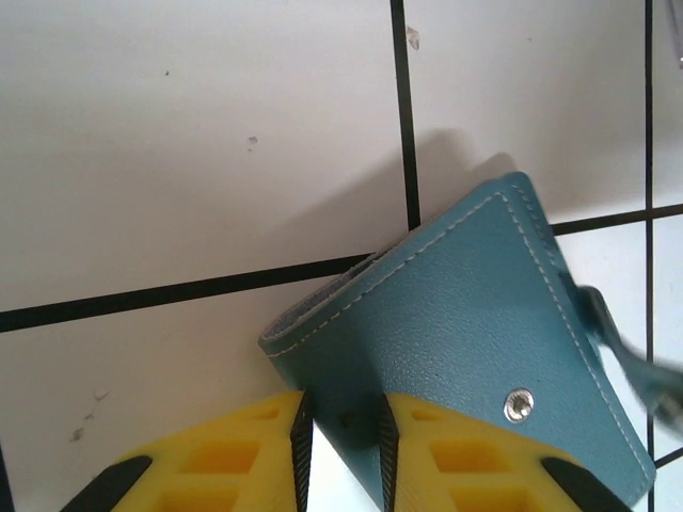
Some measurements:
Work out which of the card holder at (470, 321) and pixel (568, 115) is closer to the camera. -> card holder at (470, 321)
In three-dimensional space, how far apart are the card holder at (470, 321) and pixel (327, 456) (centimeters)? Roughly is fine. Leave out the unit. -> 5
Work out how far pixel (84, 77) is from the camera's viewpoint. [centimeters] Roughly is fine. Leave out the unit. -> 8
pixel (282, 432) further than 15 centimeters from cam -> No
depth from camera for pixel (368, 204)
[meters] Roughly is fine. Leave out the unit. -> 0.11
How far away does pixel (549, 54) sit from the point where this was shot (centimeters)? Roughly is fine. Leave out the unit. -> 13
